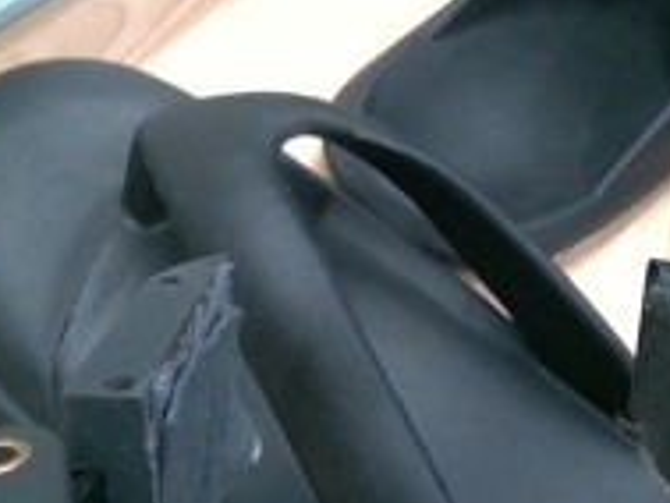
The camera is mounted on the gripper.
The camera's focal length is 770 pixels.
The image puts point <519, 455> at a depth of 189 mm.
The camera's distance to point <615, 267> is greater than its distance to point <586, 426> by 70 mm.
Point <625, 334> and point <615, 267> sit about 28 mm from each other.
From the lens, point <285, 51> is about 282 mm away.
